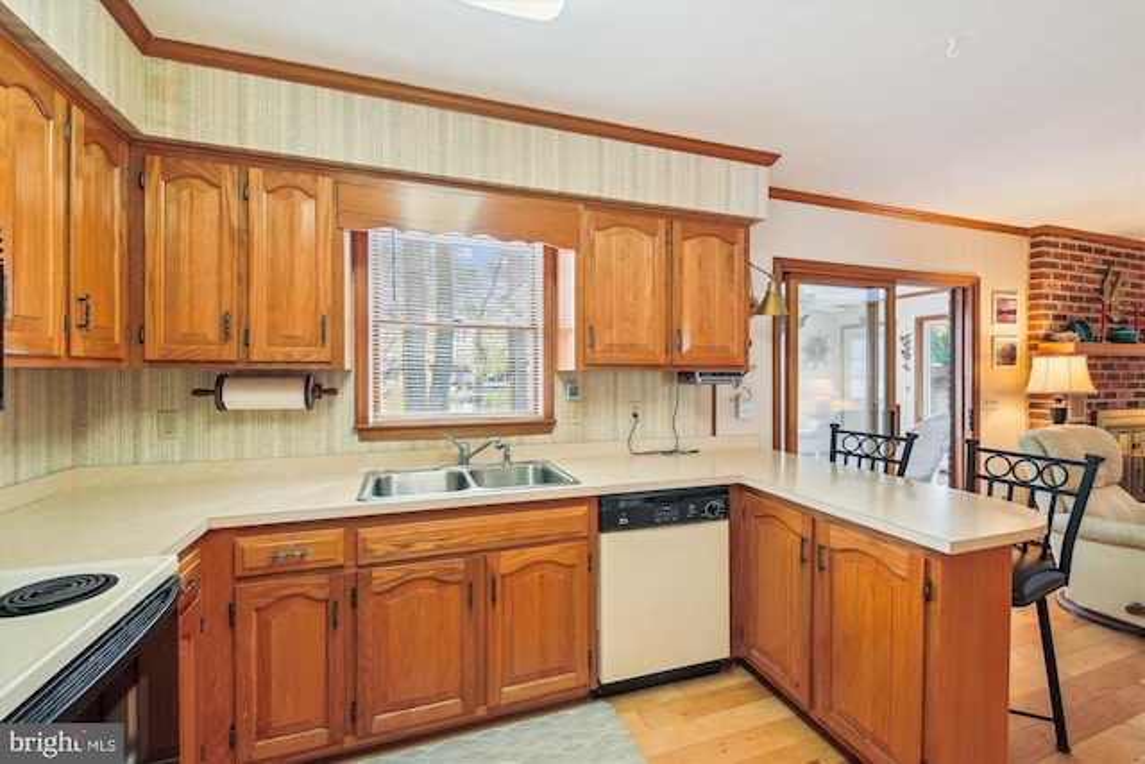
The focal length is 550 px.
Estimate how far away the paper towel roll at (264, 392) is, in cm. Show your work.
Edges: (215, 392), (312, 393)
Actual size ≈ 39.1 cm
Apparent size = sqrt((312 - 215)^2 + (393 - 392)^2) = 97 px
Distance = focal length * actual size / apparent size = 550 * 39.1 / 97 = 221.7 cm
